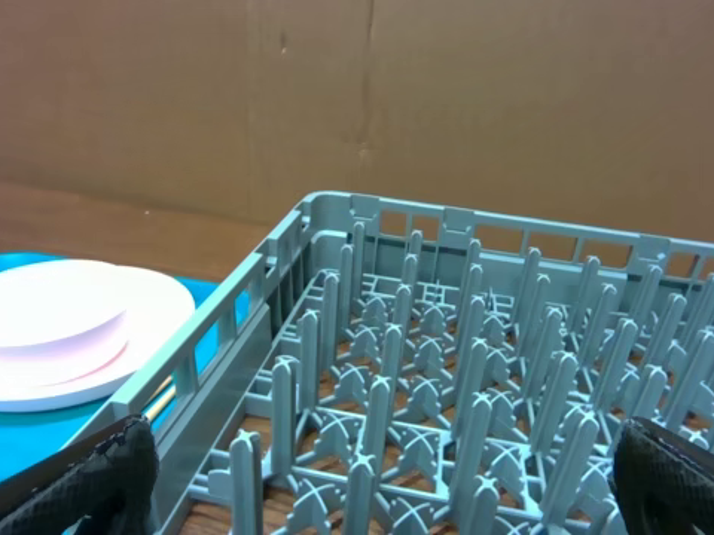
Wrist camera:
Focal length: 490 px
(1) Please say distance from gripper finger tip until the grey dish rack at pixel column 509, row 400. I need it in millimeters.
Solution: 289 millimetres
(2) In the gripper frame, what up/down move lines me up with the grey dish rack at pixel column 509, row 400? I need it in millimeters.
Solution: down 170 millimetres
